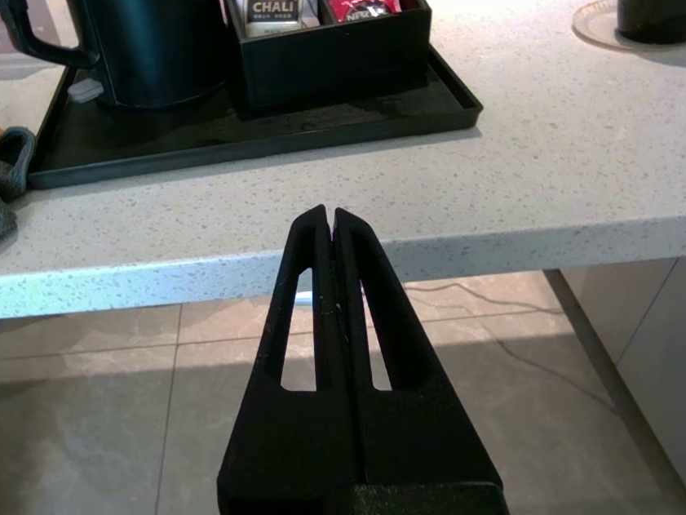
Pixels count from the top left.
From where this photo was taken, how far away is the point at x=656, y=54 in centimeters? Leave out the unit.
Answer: 52.6
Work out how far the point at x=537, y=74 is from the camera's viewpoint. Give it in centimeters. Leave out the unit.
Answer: 50.6
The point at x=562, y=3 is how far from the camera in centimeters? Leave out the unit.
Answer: 61.8
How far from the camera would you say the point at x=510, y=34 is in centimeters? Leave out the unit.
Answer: 56.8
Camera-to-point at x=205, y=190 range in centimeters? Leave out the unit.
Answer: 39.9
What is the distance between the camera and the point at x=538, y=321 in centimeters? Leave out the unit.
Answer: 140.3
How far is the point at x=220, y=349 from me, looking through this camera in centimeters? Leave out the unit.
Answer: 135.2
